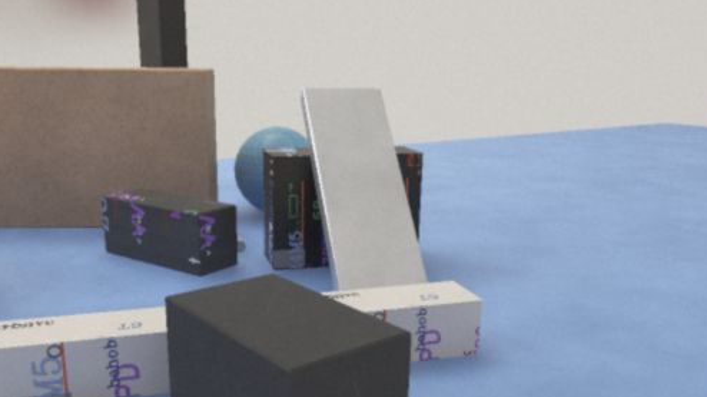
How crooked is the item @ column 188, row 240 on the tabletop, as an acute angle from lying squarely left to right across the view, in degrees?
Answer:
33
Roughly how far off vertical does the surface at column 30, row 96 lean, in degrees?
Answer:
0
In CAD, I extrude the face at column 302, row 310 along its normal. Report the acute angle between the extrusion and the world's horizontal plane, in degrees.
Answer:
90
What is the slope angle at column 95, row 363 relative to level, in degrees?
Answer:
90
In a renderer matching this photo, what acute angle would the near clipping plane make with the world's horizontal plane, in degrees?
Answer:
79
